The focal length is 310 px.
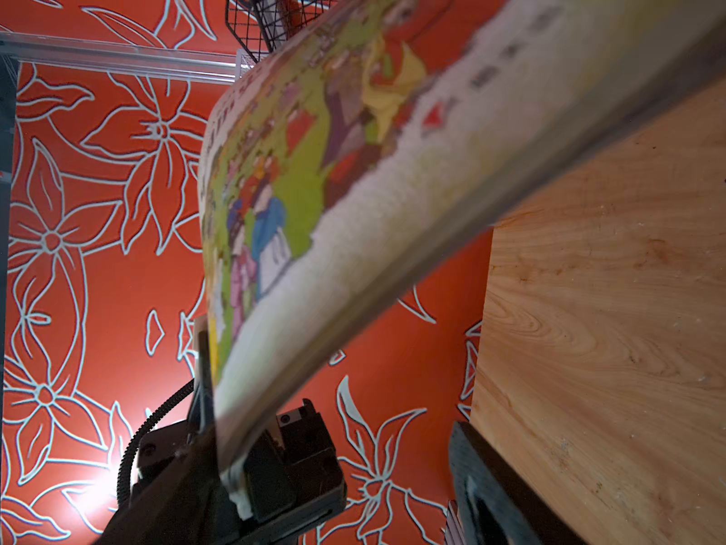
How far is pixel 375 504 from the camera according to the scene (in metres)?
0.633

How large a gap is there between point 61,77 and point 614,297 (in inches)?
36.88

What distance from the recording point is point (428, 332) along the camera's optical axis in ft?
2.022

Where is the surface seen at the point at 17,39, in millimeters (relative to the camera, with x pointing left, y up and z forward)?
(639, 403, 500)

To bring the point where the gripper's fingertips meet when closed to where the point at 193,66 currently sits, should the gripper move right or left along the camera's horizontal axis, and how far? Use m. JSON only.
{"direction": "left", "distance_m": 0.312}

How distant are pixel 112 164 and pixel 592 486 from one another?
84.6 cm

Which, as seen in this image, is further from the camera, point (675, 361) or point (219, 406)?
point (675, 361)

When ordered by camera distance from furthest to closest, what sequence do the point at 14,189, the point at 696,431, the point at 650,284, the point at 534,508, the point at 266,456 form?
the point at 14,189 > the point at 650,284 > the point at 696,431 > the point at 266,456 > the point at 534,508

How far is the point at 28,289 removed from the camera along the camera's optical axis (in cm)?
56.6

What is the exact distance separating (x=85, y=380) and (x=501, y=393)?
2.565ft

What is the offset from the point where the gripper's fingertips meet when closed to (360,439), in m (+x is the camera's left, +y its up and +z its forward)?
(-0.001, -0.265, 0.528)

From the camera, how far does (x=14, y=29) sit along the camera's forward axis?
18.78 inches

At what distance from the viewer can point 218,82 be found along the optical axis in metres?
0.560

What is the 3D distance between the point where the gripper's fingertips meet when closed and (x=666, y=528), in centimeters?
30.0

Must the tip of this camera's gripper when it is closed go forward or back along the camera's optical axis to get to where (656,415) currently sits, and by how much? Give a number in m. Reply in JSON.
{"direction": "forward", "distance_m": 0.164}

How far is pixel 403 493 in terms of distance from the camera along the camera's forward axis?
63.4 cm

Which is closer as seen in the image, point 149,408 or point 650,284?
point 650,284

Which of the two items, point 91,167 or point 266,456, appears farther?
point 91,167

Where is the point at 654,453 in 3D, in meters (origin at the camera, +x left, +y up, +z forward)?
(-0.222, -0.129, 0.258)

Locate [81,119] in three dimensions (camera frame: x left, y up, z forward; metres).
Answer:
(0.555, 0.283, 0.549)

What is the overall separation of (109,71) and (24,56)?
0.159 meters

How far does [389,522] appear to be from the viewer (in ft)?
2.088

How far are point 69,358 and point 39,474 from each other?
24.6 centimetres

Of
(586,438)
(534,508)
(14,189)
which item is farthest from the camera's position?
(14,189)

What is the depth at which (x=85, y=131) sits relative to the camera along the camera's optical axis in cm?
55.1

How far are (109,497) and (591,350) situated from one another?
2.905 feet

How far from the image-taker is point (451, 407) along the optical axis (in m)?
0.628
